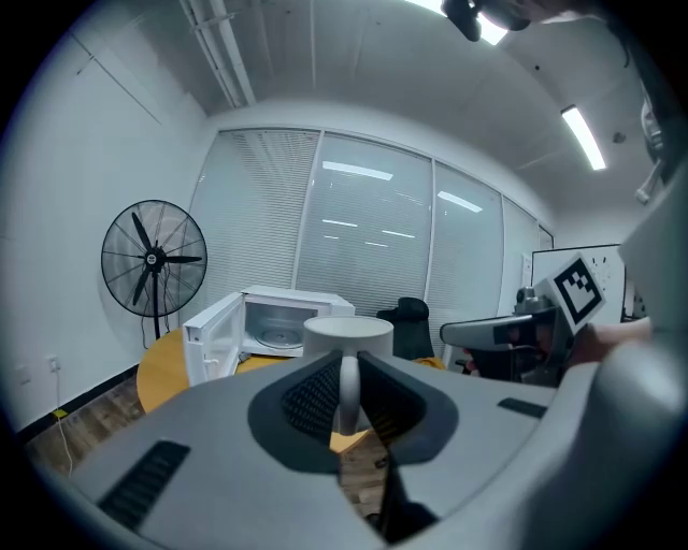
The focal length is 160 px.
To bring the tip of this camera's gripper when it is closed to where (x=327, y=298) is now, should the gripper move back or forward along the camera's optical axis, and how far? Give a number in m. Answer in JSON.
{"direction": "forward", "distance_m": 0.608}

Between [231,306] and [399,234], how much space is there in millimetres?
1251

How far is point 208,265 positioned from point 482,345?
5.226ft

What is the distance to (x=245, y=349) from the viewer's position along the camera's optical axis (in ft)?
1.746

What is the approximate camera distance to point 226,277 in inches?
43.81

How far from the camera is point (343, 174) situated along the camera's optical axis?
48.28 inches

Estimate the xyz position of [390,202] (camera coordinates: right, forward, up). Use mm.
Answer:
(377, 1281, 612)

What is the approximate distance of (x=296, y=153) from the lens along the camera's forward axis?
117.2 cm

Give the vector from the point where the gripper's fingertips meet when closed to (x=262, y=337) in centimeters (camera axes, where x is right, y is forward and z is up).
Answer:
(-37.1, 52.7, -22.3)

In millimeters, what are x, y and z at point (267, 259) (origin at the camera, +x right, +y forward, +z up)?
(-600, 1159, 115)

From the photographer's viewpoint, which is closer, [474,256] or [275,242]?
[275,242]

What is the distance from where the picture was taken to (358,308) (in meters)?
1.255

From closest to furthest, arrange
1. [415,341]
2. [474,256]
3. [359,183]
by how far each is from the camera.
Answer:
[415,341] → [359,183] → [474,256]

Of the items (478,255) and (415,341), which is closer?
(415,341)

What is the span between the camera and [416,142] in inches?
51.23

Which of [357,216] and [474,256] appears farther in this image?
[474,256]

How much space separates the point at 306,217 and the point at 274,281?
0.553 metres

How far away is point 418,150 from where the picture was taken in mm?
1292

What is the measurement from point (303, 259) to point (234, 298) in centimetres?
77.7

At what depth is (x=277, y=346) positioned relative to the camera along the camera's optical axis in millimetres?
594

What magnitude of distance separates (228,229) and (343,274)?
998 mm

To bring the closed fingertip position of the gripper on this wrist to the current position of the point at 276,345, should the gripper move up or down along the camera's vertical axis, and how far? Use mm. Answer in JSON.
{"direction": "down", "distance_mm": 235}

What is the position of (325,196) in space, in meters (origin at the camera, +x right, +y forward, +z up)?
(-0.167, 1.211, 0.627)

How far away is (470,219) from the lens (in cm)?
139.7

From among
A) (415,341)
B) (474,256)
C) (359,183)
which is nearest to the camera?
(415,341)

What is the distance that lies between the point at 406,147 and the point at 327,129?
0.767m

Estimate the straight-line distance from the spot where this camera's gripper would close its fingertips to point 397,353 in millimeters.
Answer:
1068
